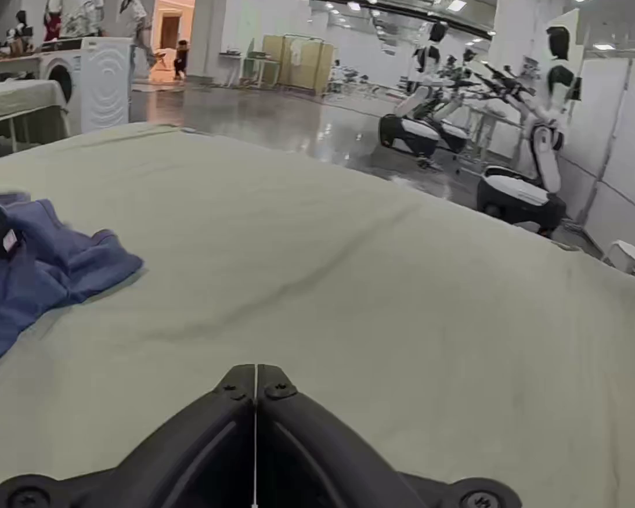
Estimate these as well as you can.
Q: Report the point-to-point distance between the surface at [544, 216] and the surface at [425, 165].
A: 1.46 m
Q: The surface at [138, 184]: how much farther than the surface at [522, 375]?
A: 0.22 m
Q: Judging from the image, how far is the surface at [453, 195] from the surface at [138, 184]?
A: 2.61 m
